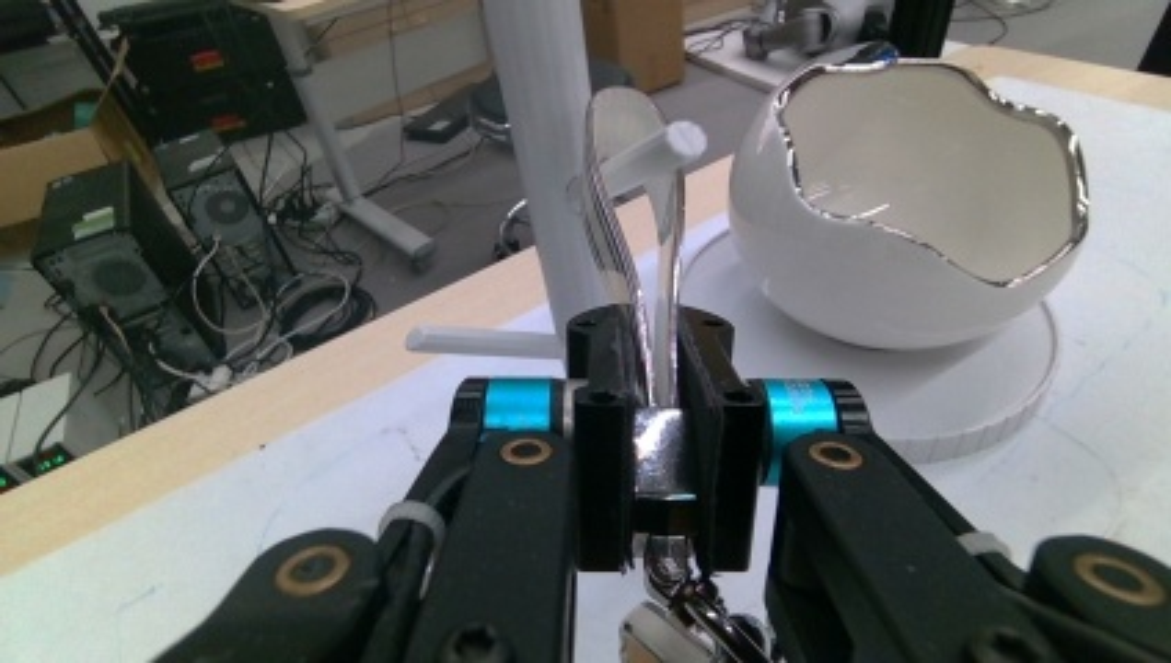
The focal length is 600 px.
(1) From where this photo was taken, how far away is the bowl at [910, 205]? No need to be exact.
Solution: 28 centimetres
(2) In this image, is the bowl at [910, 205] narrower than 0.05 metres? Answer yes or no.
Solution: no
